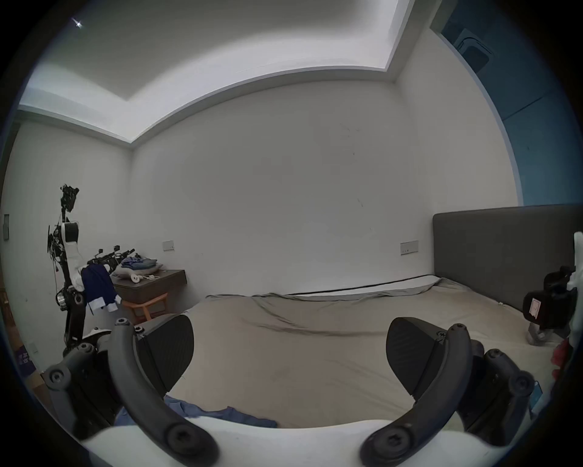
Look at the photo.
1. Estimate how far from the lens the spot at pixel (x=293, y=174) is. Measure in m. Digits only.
1.29
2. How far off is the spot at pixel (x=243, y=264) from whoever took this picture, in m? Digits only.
1.38
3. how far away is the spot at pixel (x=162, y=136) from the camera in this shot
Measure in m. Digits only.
1.43
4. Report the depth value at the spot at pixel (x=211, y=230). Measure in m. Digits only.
1.40
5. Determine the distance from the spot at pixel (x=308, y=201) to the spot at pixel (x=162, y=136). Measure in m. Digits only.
1.86
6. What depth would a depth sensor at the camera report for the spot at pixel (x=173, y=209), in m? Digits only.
1.44
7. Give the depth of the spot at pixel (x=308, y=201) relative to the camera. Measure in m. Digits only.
1.28
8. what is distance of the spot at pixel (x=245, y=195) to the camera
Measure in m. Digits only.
1.34
